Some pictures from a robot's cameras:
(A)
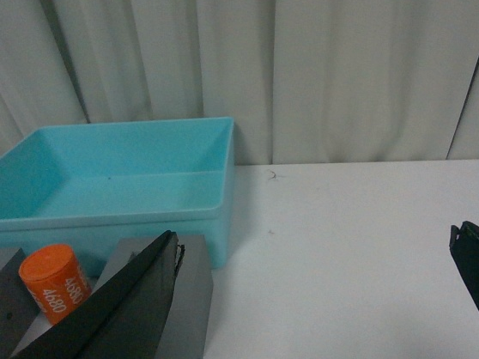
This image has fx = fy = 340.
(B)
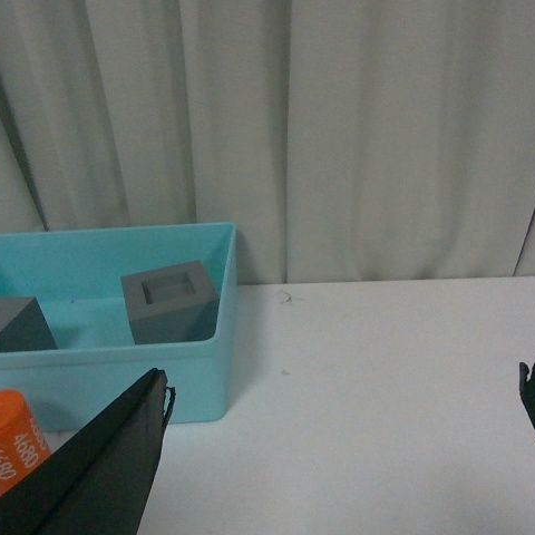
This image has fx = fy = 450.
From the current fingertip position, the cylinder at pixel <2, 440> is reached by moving 0.220 metres left, 0.196 metres down and 0.139 metres forward.
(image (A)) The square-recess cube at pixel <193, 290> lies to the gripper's left.
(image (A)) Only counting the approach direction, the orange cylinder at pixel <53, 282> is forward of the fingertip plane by 0.142 metres.
